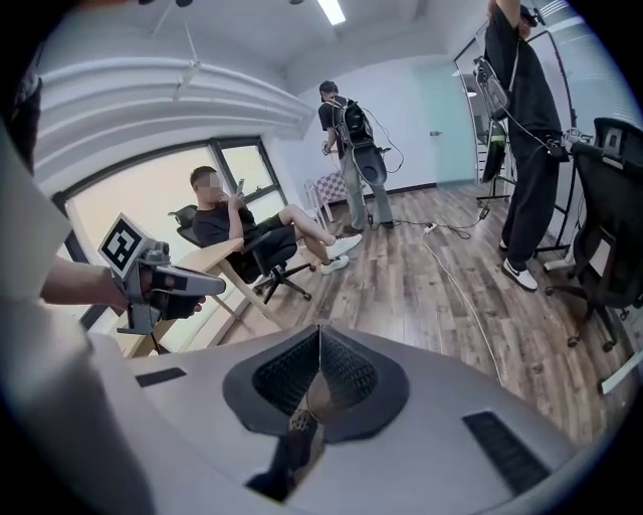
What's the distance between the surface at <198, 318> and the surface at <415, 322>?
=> 183.6 centimeters.
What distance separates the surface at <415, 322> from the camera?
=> 76.2 centimeters.
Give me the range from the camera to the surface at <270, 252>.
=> 107.2 centimeters.
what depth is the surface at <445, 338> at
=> 60.9 centimeters.
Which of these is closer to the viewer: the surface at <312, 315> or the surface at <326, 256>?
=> The surface at <312, 315>.
